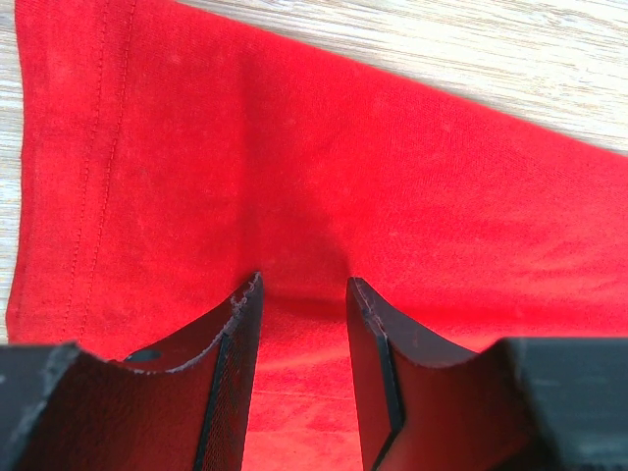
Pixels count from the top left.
Operator: Does the surface at (x=485, y=278) appear closer to the camera than the surface at (x=375, y=50) in this picture?
Robot: No
Operator: Is the surface at (x=273, y=34) more distant from the camera than 30 cm?
Robot: No
Operator: Say which is nearer to the lens: the surface at (x=289, y=77) or the surface at (x=255, y=275). Reply in plain English.
Robot: In the comparison between the surface at (x=289, y=77) and the surface at (x=255, y=275), the closer to the camera is the surface at (x=289, y=77).
Operator: what is distance between the surface at (x=375, y=50) and the surface at (x=255, y=275)
Measure in centimeters. Reply in plain English.
Robot: The direct distance between the surface at (x=375, y=50) and the surface at (x=255, y=275) works out to 8.8 cm.
Operator: Between the surface at (x=338, y=90) and the surface at (x=273, y=34), what's the distance, in centimeters? Reply in plain English.
Robot: Between the surface at (x=338, y=90) and the surface at (x=273, y=34), the distance is 2.7 cm.
Operator: Distance of the surface at (x=443, y=163) from the lens, in centimeters? Reply in plain English.
Robot: The camera depth at the surface at (x=443, y=163) is 14.2 cm.
